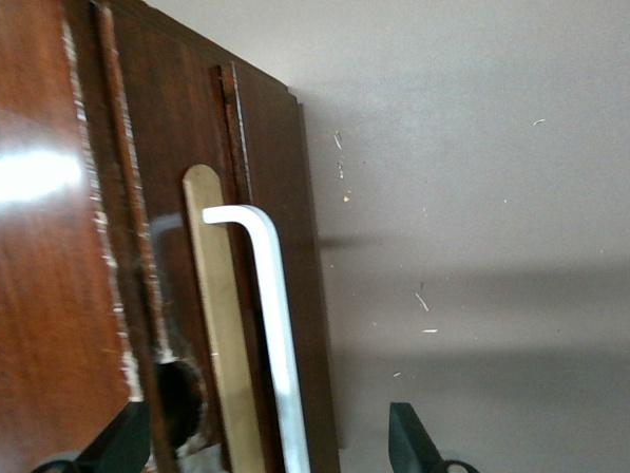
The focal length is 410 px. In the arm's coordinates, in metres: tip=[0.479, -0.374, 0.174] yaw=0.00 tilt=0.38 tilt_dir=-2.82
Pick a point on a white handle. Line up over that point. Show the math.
White handle: at (253, 219)
Spot straight below the gripper: (293, 381)
Gap right in the image ≈ -0.018 m
Gap up in the image ≈ 0.075 m
Image right, in the arm's axes = (cos(yaw), sin(yaw)) = (cos(0.00), sin(0.00)) = (1.000, 0.000)
Image up, in the arm's axes = (-sin(yaw), cos(yaw)) = (0.000, 1.000)
Move = gap right × image right + gap up × image up = -0.018 × (1.000, 0.000) + 0.075 × (0.000, 1.000) = (-0.018, 0.075) m
Goal = tip + move = (0.479, -0.374) + (-0.018, 0.075) = (0.461, -0.299) m
Length of the move = √((-0.018)² + 0.075²) = 0.077 m
Lined up already (within 0.02 m)? 0.077 ≥ 0.02, so no
